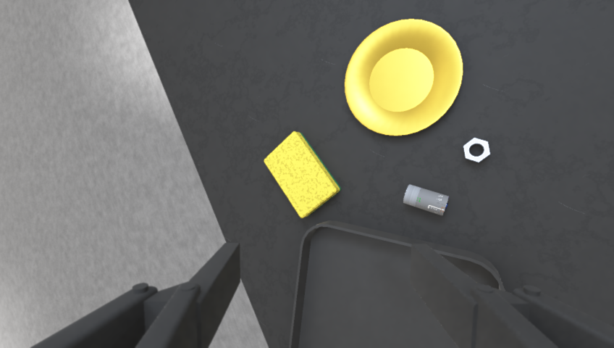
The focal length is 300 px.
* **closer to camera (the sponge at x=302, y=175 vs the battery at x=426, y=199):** battery
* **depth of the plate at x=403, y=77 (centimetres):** 40.6
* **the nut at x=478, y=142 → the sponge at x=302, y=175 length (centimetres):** 23.8
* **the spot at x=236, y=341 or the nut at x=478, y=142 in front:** nut at x=478, y=142
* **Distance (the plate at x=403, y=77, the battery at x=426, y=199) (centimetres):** 16.6
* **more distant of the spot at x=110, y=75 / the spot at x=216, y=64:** spot at x=110, y=75
